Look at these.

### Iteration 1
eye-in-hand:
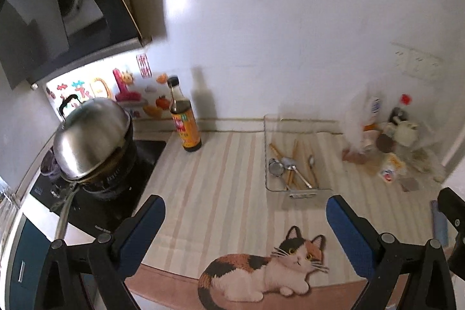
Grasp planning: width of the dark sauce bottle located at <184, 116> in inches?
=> 2.4 inches

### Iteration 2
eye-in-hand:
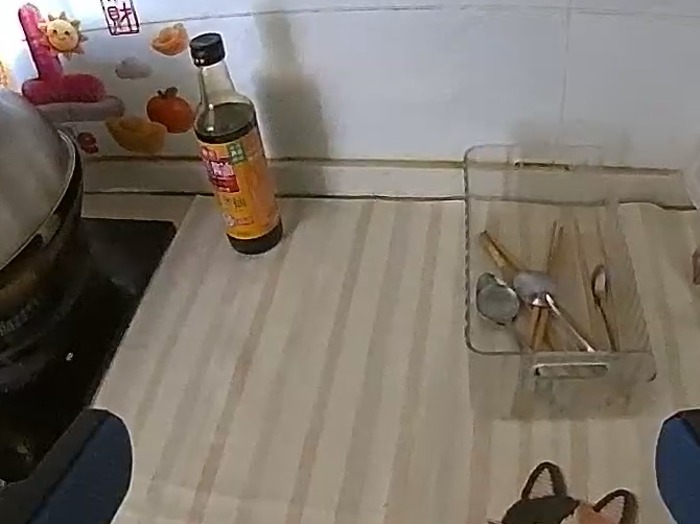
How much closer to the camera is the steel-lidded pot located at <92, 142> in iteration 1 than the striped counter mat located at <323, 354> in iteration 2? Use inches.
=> 8.0 inches
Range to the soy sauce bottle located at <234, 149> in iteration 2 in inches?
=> 23.7 inches
